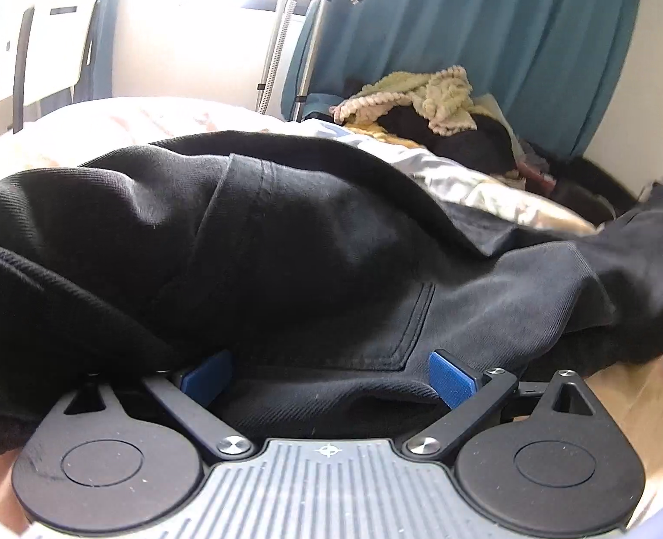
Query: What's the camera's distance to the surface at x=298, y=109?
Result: Roughly 1090mm from the viewpoint.
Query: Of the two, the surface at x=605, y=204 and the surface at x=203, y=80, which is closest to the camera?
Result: Pretty sure it's the surface at x=605, y=204.
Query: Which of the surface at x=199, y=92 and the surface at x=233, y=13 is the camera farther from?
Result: My answer is the surface at x=199, y=92.
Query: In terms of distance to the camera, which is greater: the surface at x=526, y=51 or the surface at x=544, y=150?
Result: The surface at x=544, y=150, I'd say.
